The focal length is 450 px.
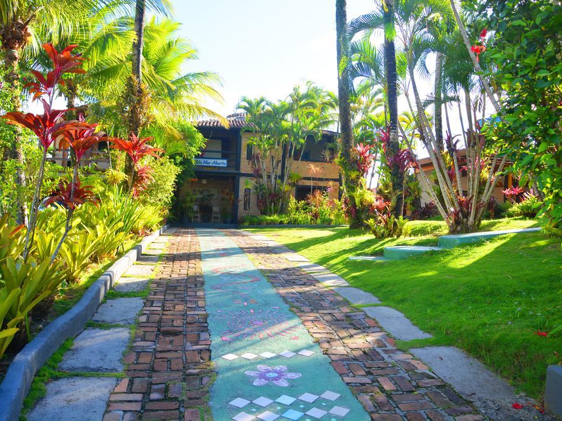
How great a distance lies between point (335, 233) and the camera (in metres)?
13.4

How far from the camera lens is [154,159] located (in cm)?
1296

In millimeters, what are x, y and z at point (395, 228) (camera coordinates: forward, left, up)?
(10545, -2684, -435)

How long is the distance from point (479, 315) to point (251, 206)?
22.1 metres

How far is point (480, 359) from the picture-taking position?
3497 mm

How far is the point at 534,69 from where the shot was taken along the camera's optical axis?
2.79 m

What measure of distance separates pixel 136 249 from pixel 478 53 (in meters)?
6.90

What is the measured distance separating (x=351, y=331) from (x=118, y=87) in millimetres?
14633

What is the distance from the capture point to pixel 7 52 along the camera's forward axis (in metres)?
6.21

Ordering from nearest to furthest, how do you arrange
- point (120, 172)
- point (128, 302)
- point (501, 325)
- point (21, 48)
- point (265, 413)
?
point (265, 413) < point (501, 325) < point (128, 302) < point (21, 48) < point (120, 172)

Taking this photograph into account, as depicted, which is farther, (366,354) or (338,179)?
(338,179)

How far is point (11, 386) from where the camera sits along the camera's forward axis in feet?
8.11

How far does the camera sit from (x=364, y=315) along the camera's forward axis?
4812mm

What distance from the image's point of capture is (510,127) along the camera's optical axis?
10.2 feet

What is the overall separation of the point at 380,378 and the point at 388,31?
8740mm

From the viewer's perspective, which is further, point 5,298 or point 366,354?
point 366,354

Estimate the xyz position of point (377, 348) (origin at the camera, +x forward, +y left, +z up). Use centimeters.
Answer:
(381, -82, -118)

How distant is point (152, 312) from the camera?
472 centimetres

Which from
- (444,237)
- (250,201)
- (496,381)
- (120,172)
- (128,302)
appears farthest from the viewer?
(250,201)

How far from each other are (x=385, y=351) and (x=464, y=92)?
7536 millimetres

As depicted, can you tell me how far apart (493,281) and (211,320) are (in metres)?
3.16

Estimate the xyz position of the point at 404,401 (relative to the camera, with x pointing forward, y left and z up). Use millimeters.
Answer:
(2864, -788, -1222)

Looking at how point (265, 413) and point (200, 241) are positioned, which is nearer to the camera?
point (265, 413)
